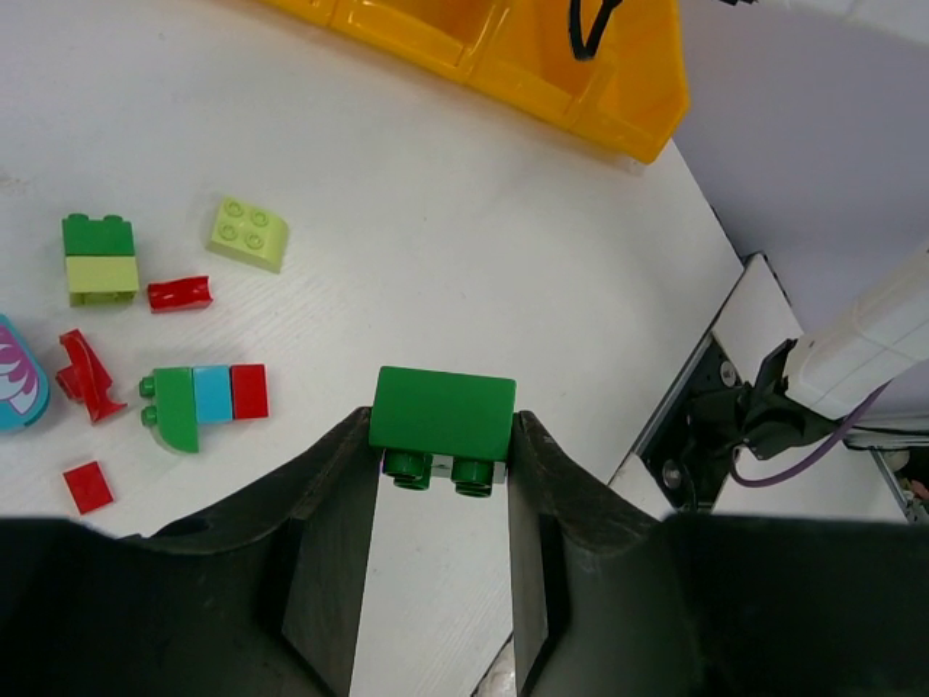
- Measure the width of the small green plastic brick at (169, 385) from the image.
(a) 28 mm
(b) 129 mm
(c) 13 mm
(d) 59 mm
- a
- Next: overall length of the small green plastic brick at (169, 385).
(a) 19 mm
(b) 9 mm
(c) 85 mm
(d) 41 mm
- d
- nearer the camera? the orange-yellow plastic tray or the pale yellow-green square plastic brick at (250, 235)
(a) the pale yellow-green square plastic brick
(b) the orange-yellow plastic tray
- a
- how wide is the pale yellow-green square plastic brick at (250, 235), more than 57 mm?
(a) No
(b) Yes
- a
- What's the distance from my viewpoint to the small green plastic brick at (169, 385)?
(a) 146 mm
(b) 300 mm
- b
